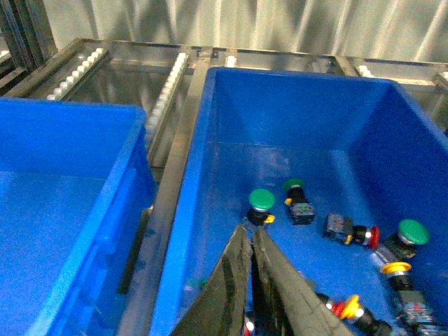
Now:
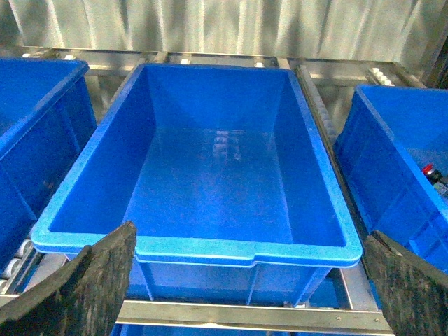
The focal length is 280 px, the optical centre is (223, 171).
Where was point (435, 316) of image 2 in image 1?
on the gripper
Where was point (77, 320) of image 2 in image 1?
on the gripper
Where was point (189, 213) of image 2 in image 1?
hidden
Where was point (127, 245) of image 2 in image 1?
on the gripper
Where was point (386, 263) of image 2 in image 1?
on the gripper
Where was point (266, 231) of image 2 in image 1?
hidden
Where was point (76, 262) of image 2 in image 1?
on the gripper
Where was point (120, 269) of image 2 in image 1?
on the gripper
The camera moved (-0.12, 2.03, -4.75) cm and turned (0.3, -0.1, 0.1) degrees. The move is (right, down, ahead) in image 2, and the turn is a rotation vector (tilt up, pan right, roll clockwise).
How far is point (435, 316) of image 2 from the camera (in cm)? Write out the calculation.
Match in image 1: it moves with the camera, so can't triangulate
Depth by eye: about 7.2 cm
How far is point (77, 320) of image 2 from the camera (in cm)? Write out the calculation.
Match in image 1: it moves with the camera, so can't triangulate
Depth by eye: about 6.8 cm
